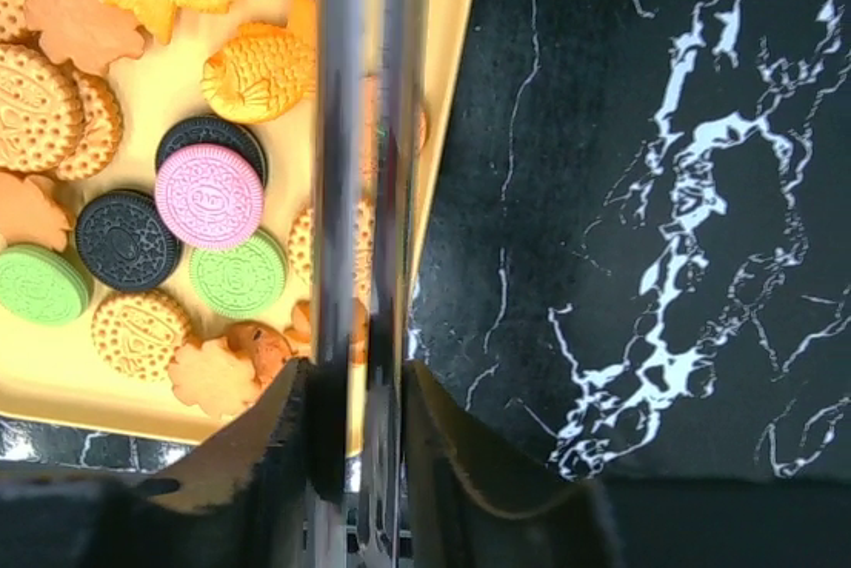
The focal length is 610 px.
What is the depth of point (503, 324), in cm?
28.9
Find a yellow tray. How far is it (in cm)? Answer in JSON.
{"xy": [25, 370], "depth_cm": 30.4}
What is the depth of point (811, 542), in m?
0.032
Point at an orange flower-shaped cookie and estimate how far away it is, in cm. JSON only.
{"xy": [86, 31], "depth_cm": 22.5}
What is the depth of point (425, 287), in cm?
28.3
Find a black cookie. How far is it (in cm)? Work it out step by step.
Pixel: (128, 247)
Edge pixels: (97, 197), (153, 287)
Size in the image = √((153 - 97)² + (287 - 197)²) = 106 px
True size ≈ 4.5 cm
Distance = focal length · true size / size in the image = 610 · 4.5 / 106 = 25.9 cm
